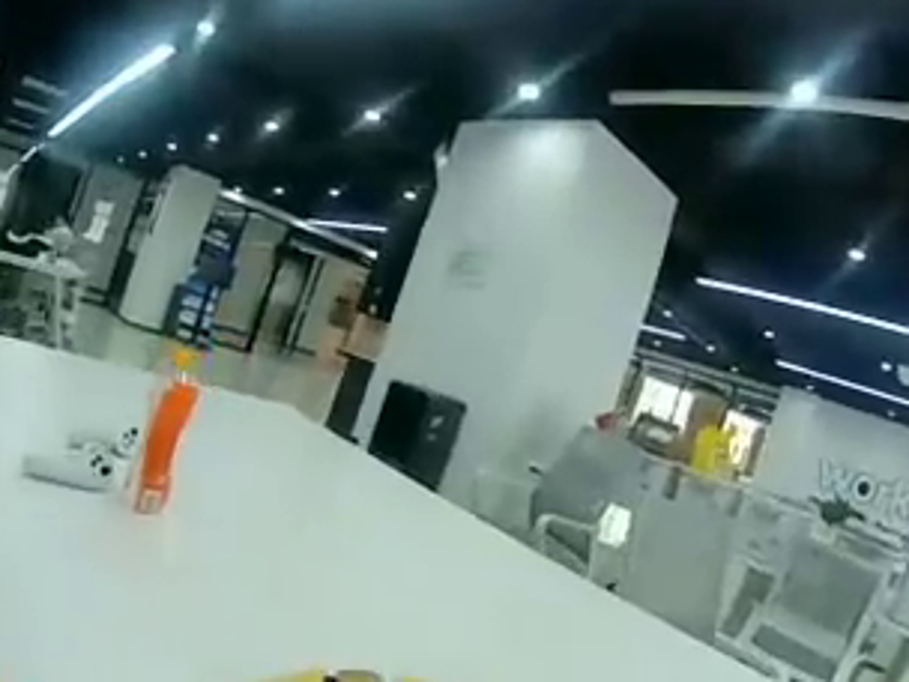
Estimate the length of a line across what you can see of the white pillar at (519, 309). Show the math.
Actual size ≈ 141.1 cm
Endpoints: (407, 272), (631, 346)
Size in the image = sqrt((631 - 407)^2 + (346 - 272)^2) = 236 px
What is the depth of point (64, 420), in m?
1.09
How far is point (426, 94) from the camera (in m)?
3.77
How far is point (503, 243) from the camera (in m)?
3.26
